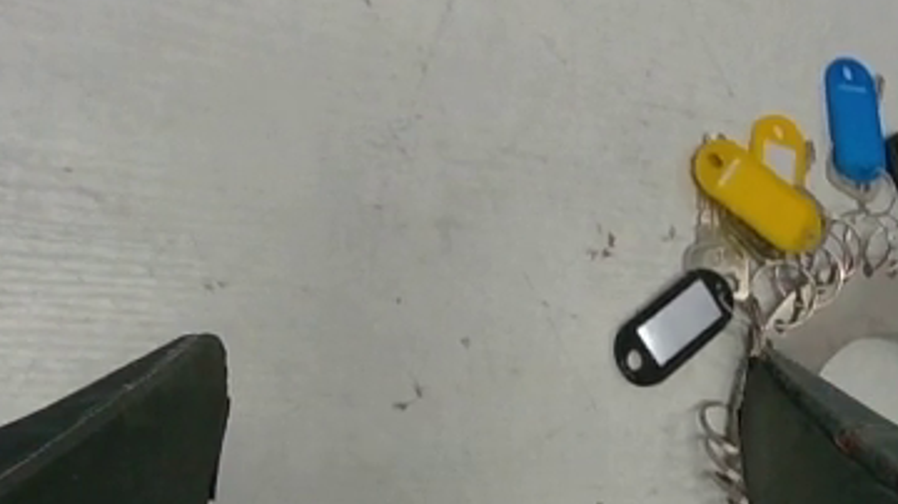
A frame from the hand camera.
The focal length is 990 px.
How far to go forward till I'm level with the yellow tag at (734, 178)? That'd be 14.1 centimetres.
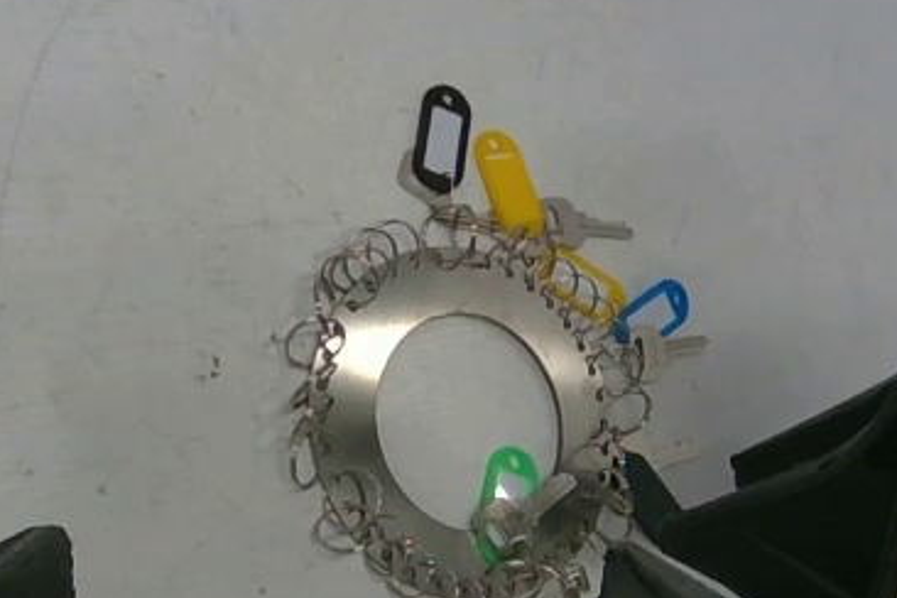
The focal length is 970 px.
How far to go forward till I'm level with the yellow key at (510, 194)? That'd be 25.3 centimetres.
